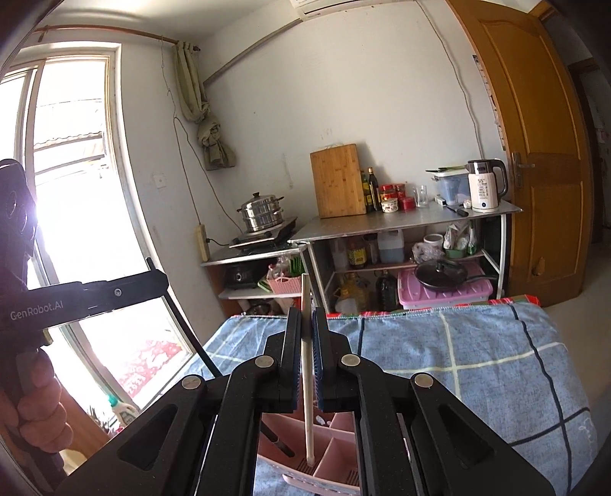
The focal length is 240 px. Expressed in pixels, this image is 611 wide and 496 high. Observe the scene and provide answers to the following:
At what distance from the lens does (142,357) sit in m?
1.605

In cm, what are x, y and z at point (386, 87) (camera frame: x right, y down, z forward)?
(50.9, -104.4, 111.6)

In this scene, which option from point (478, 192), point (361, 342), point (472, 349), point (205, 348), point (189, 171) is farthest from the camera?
point (189, 171)

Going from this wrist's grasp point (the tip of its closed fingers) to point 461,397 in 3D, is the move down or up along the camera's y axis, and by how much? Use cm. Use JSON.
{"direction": "down", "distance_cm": 16.3}

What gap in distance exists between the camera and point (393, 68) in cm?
103.9

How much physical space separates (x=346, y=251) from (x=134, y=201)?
1327 millimetres

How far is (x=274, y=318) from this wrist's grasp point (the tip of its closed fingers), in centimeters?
47.5

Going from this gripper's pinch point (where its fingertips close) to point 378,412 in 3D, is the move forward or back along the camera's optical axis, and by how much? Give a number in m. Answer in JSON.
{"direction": "back", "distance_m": 0.075}

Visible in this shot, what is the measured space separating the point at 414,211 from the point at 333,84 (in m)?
0.961

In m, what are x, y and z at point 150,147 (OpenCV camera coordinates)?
(-0.924, -0.652, 1.079)

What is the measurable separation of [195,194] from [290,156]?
69.1 centimetres

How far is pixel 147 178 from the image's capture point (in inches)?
42.92

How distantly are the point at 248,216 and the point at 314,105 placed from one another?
0.847 m

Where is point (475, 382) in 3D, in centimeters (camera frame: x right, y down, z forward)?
(25.5, 18.8, 24.1)

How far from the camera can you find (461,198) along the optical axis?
1.026 metres

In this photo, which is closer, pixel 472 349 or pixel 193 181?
pixel 472 349

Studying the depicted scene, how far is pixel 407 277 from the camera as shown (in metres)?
1.295

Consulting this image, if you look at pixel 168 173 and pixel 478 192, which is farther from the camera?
pixel 168 173

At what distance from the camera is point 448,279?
1.037 m

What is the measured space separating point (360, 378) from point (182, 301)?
144.6cm

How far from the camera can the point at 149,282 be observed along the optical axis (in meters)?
0.130

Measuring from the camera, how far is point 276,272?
4.402ft

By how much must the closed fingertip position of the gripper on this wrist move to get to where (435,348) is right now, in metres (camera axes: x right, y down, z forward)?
(0.227, 0.125, 0.211)

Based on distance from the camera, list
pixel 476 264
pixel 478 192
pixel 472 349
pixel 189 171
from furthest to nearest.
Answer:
1. pixel 189 171
2. pixel 476 264
3. pixel 478 192
4. pixel 472 349

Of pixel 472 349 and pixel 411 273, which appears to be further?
pixel 411 273

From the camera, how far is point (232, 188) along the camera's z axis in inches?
67.20

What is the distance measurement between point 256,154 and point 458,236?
1.457 metres
